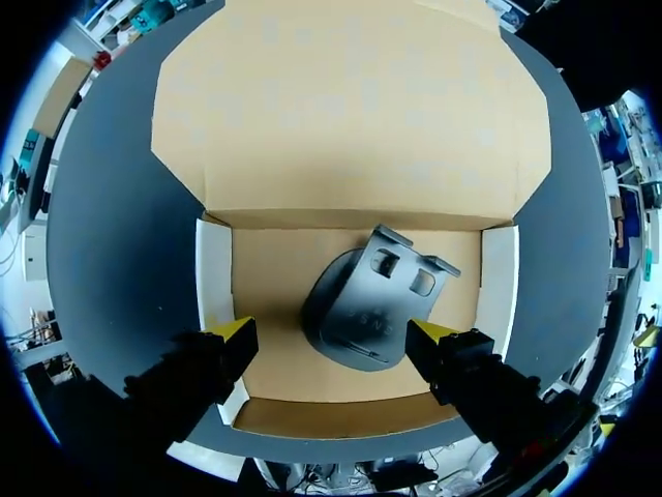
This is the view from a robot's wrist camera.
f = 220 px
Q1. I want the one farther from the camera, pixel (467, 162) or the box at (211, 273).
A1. the box at (211, 273)

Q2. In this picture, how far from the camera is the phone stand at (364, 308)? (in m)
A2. 0.119 m

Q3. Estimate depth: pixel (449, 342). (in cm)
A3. 6.5 cm

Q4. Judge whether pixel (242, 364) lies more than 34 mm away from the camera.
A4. yes

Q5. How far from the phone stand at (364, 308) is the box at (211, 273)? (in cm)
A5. 8.9 cm

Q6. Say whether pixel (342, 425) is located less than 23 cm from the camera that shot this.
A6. yes

